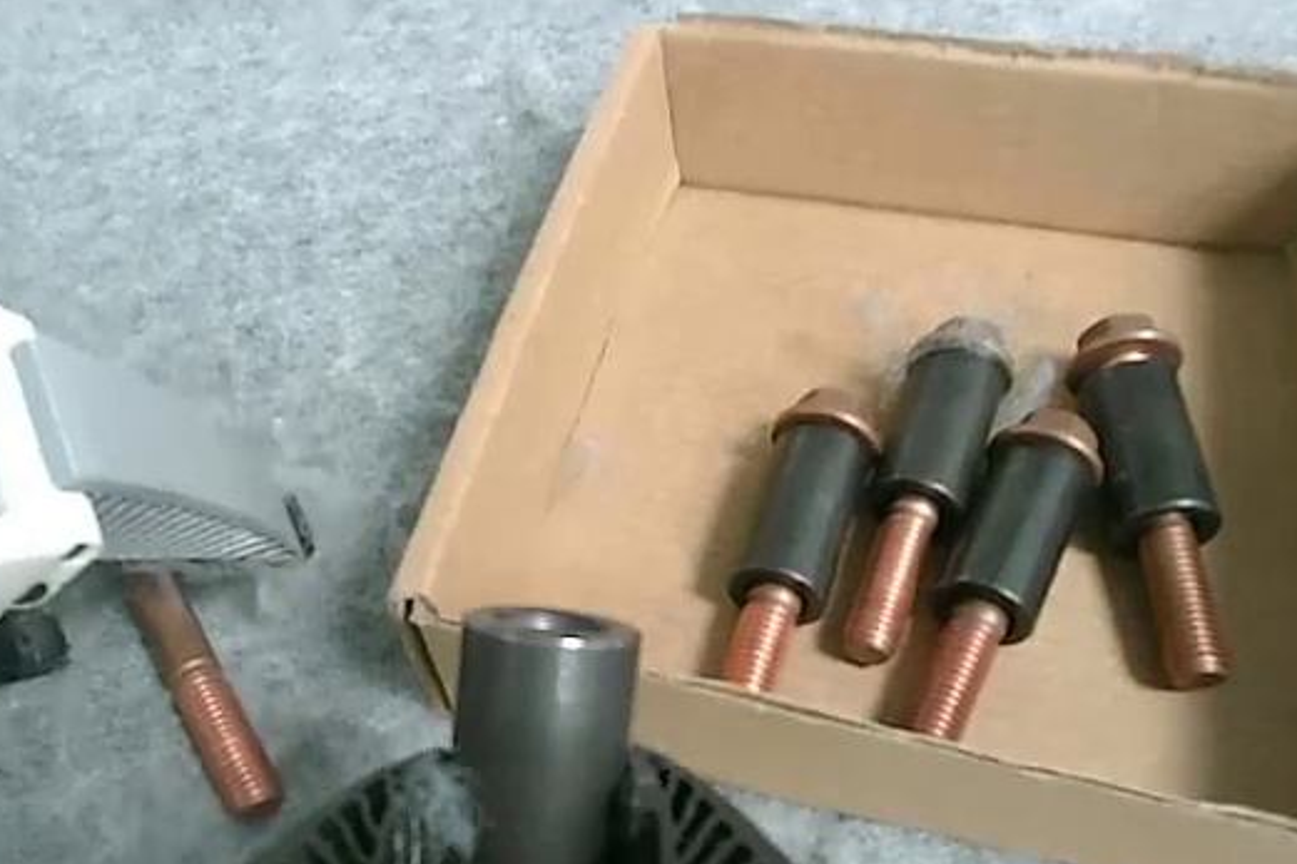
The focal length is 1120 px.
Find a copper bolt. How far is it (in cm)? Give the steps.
Location: (877, 618)
Endpoints: (864, 663), (919, 497)
Apparent size = √((919 − 864)² + (663 − 497)²) = 175 px
Real size ≈ 3.2 cm
Distance = focal length × real size / apparent size = 1120 × 3.2 / 175 = 20.5 cm
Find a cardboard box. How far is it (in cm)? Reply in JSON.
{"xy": [785, 200], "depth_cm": 26.1}
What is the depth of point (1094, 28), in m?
0.294
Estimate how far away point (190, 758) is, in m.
0.194
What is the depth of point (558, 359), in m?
0.209
